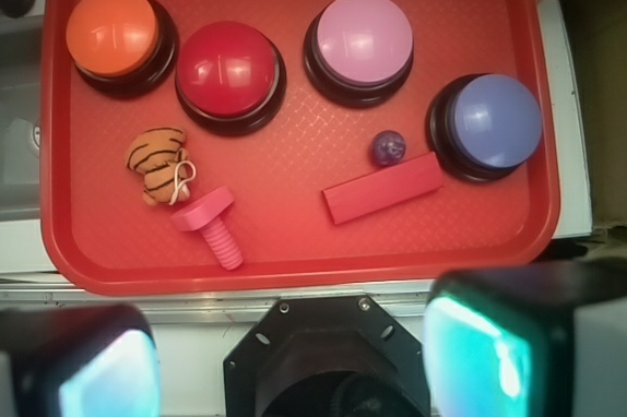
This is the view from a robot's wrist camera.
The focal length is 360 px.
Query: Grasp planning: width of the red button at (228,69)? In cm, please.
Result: About 7.2 cm
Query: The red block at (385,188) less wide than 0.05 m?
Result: Yes
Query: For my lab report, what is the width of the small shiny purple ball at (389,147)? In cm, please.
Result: About 2.5 cm
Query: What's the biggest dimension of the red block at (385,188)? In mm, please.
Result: About 92 mm
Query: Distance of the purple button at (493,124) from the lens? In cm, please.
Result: About 25.8 cm
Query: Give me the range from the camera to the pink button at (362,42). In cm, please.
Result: About 25.8 cm
